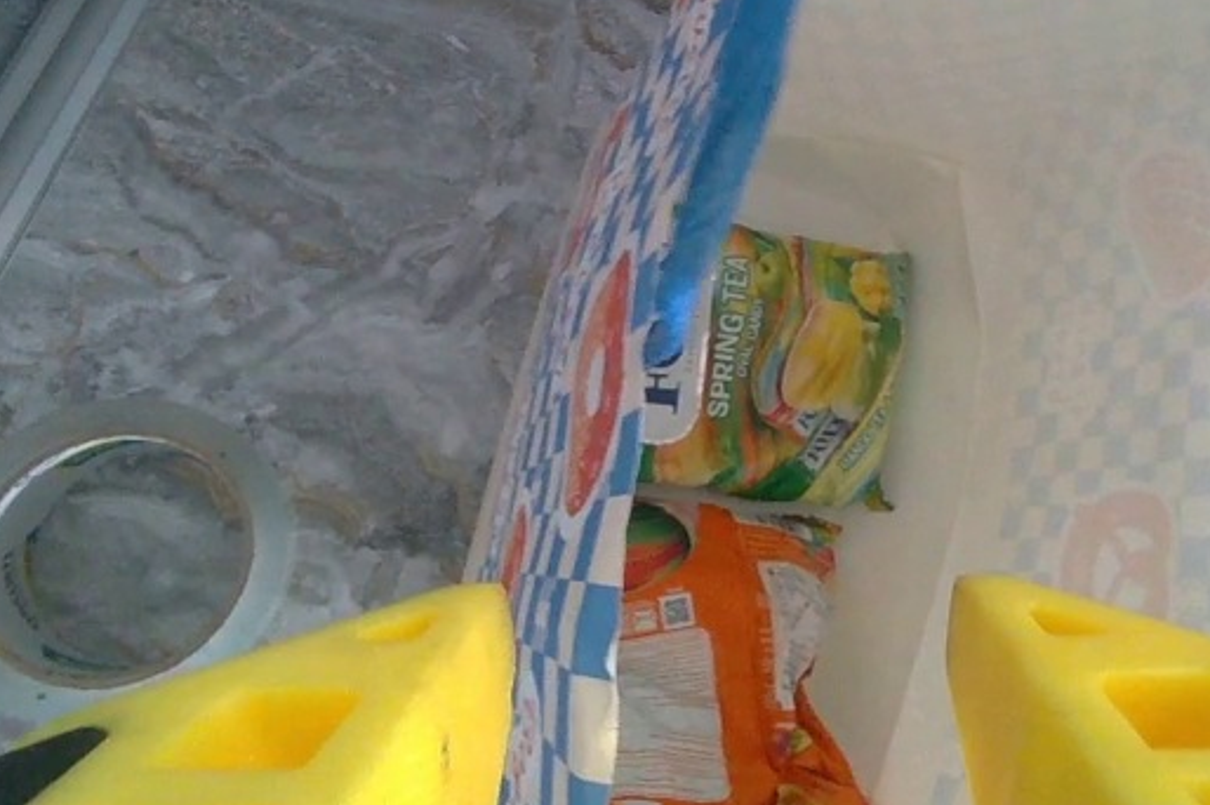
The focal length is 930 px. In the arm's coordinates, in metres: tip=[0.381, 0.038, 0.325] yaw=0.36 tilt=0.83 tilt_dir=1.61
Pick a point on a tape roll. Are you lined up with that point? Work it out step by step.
Tape roll: at (102, 540)
Going straight down, the gripper lands at: (477, 605)
Error right in the picture ≈ -0.136 m
Error up in the picture ≈ 0.021 m
Picture right, in the arm's axes = (cos(yaw), sin(yaw)) = (cos(0.36), sin(0.36)) = (0.936, 0.352)
Picture up, in the arm's axes = (-sin(yaw), cos(yaw)) = (-0.352, 0.936)
Move = error right × picture right + error up × picture up = -0.136 × (0.936, 0.352) + 0.021 × (-0.352, 0.936) = (-0.135, -0.028) m
New position = tip + move = (0.381, 0.038) + (-0.135, -0.028) = (0.246, 0.010) m
Distance to move = √((-0.135)² + (-0.028)²) = 0.138 m
Lined up (within 0.02 m)? 0.138 ≥ 0.02, so no
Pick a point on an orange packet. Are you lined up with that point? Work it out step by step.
Orange packet: at (714, 683)
Going straight down, the gripper lands at: (477, 605)
Error right in the picture ≈ 0.083 m
Error up in the picture ≈ -0.026 m
Picture right, in the arm's axes = (cos(yaw), sin(yaw)) = (cos(0.36), sin(0.36)) = (0.936, 0.352)
Picture up, in the arm's axes = (-sin(yaw), cos(yaw)) = (-0.352, 0.936)
Move = error right × picture right + error up × picture up = 0.083 × (0.936, 0.352) + (-0.026) × (-0.352, 0.936) = (0.087, 0.005) m
New position = tip + move = (0.381, 0.038) + (0.087, 0.005) = (0.468, 0.043) m
Distance to move = √(0.087² + 0.005²) = 0.087 m
Lined up (within 0.02 m)? 0.087 ≥ 0.02, so no
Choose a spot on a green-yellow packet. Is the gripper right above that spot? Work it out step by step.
Green-yellow packet: at (780, 366)
Going straight down, the gripper lands at: (477, 605)
Error right in the picture ≈ 0.118 m
Error up in the picture ≈ 0.100 m
Picture right, in the arm's axes = (cos(yaw), sin(yaw)) = (cos(0.36), sin(0.36)) = (0.936, 0.352)
Picture up, in the arm's axes = (-sin(yaw), cos(yaw)) = (-0.352, 0.936)
Move = error right × picture right + error up × picture up = 0.118 × (0.936, 0.352) + 0.100 × (-0.352, 0.936) = (0.075, 0.135) m
New position = tip + move = (0.381, 0.038) + (0.075, 0.135) = (0.456, 0.173) m
Distance to move = √(0.075² + 0.135²) = 0.154 m
Lined up (within 0.02 m)? 0.154 ≥ 0.02, so no
